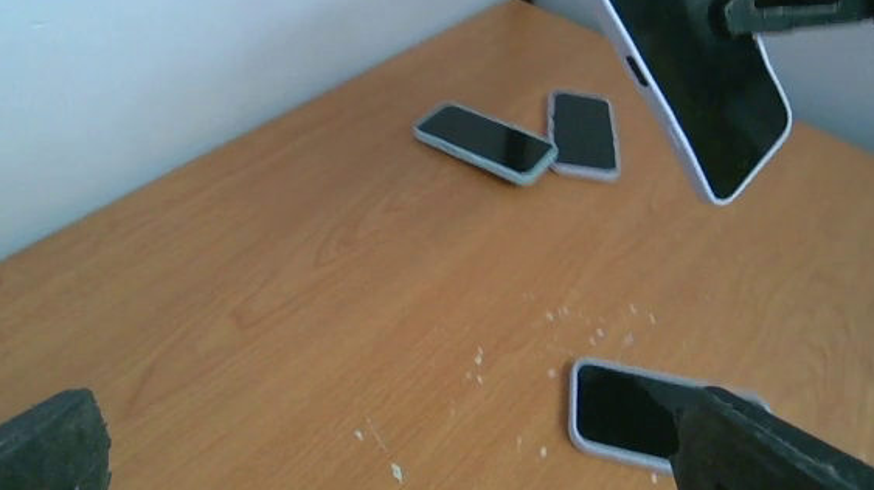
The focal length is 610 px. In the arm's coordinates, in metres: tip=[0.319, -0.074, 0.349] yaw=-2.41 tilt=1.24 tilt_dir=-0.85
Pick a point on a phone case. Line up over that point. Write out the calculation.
Phone case: pixel (610, 22)
Where the gripper would land: below the picture
Gap right in the picture ≈ 0.106 m
Gap up in the picture ≈ 0.220 m
Picture right, in the arm's axes = (cos(yaw), sin(yaw)) = (cos(-2.41), sin(-2.41)) = (-0.744, -0.668)
Picture up, in the arm's axes = (-sin(yaw), cos(yaw)) = (0.668, -0.744)
Move = gap right × picture right + gap up × picture up = 0.106 × (-0.744, -0.668) + 0.220 × (0.668, -0.744) = (0.068, -0.234) m
Goal = tip + move = (0.319, -0.074) + (0.068, -0.234) = (0.387, -0.308) m
Distance to move = √(0.068² + (-0.234)²) = 0.244 m
Already lined up (within 0.02 m)? 0.244 ≥ 0.02, so no
